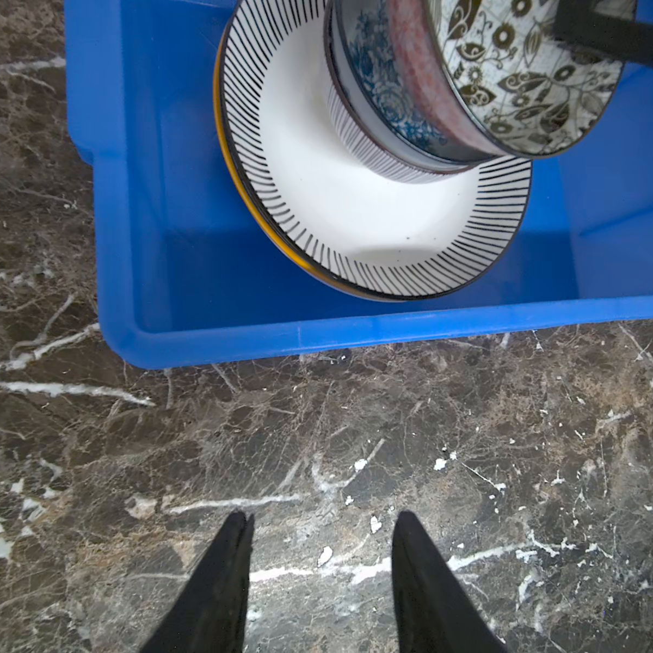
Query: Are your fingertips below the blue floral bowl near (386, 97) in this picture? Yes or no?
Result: yes
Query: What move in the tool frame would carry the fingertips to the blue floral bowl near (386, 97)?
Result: right by 2.9cm, up by 9.9cm and forward by 11.6cm
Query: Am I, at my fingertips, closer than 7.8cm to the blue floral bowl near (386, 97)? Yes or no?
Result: no
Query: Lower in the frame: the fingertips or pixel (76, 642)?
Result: pixel (76, 642)
